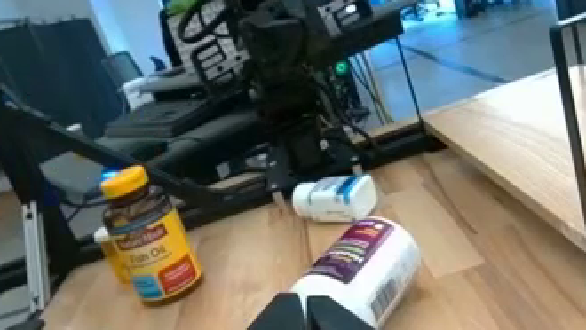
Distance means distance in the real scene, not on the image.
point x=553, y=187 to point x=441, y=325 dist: 140 millimetres
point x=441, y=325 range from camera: 401 millimetres
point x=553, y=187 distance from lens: 447 millimetres
